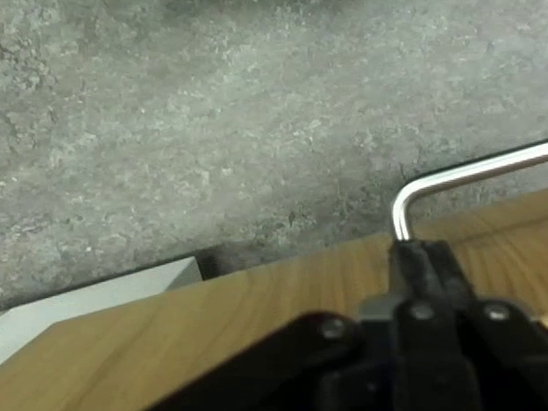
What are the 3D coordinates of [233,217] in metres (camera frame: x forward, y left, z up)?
(1.016, 0.062, -0.019)

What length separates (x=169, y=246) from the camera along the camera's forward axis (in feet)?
3.399

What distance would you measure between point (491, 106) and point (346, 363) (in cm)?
89.4

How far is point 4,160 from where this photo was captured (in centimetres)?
105.0

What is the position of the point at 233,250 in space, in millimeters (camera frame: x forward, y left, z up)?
(1025, 64, -71)

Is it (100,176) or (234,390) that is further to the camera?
(100,176)

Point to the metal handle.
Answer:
[544, 149]

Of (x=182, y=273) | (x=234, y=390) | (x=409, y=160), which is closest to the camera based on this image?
(x=234, y=390)

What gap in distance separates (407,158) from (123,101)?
0.441 meters

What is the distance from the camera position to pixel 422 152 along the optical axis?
96.3 cm

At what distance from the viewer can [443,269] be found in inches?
5.76

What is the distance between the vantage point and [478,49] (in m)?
0.930

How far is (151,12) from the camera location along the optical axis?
3.227 feet

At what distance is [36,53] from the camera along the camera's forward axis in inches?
40.04

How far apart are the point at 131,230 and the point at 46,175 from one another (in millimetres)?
159

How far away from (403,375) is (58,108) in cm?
100.7

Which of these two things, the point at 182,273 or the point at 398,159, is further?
the point at 398,159

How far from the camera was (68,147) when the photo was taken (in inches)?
40.67
